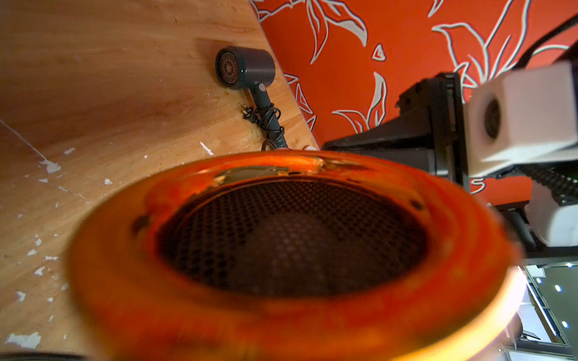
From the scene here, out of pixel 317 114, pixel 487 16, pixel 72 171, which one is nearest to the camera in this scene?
pixel 72 171

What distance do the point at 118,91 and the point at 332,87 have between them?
0.56 metres

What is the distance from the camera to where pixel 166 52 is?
13.05 inches

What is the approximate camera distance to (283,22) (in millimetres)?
635

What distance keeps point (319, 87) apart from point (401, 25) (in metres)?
0.26

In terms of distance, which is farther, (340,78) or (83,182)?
(340,78)

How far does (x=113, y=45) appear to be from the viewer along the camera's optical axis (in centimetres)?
27.2

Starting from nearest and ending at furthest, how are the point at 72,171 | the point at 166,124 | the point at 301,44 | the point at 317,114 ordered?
the point at 72,171
the point at 166,124
the point at 301,44
the point at 317,114

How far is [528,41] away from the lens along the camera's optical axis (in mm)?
445

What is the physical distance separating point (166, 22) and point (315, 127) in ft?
1.65

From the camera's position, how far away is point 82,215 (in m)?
0.21

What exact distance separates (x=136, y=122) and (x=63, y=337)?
22.0 centimetres

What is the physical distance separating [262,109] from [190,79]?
0.473 feet

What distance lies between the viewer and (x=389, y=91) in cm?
59.6

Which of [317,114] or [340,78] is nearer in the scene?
[340,78]

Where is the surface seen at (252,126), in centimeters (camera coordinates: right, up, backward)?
(-8.8, 10.0, -44.9)

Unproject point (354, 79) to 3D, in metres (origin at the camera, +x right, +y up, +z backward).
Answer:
(0.189, 0.273, -0.621)

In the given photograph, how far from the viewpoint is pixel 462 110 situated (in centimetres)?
14.4

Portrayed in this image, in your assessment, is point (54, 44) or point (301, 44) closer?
point (54, 44)

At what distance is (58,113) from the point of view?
214 millimetres

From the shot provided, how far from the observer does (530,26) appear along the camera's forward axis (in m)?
0.43

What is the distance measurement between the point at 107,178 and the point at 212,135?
0.16m

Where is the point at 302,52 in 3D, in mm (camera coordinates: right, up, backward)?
(33, 367, -650)
